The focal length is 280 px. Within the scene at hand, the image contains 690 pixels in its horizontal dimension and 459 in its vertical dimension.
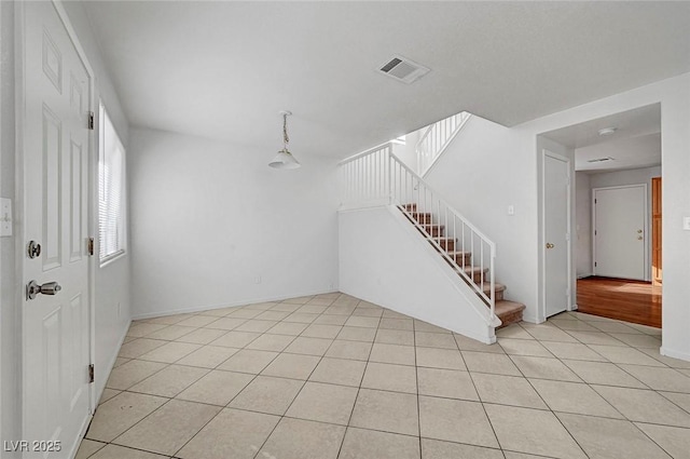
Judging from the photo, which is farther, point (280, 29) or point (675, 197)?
point (675, 197)

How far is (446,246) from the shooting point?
13.3ft

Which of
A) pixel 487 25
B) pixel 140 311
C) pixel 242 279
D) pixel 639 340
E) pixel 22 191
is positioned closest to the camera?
pixel 22 191

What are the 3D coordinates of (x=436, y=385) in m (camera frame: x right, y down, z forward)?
(0.69, 1.18, 2.16)

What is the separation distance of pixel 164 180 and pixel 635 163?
864 centimetres

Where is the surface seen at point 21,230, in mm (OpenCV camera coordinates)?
(-1200, 4, 1052)

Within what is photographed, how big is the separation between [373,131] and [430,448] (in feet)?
11.6

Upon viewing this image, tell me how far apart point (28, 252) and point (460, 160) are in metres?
4.78

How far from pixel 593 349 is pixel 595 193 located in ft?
19.1

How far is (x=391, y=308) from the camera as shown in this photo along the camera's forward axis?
420 centimetres

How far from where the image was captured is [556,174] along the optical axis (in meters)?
3.84

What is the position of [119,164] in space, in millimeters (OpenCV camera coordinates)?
(-2534, -726, 3186)

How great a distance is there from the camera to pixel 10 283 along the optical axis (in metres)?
1.00

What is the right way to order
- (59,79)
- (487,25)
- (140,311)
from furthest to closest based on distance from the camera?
(140,311) → (487,25) → (59,79)

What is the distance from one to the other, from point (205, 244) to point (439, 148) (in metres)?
4.25

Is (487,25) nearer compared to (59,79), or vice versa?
(59,79)

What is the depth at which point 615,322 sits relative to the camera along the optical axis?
3.55m

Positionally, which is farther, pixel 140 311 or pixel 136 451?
pixel 140 311

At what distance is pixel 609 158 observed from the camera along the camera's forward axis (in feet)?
17.7

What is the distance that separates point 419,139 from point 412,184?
1.33 meters

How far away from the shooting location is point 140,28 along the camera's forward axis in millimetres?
1953

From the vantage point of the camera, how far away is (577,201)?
6.73m

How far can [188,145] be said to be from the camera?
410cm
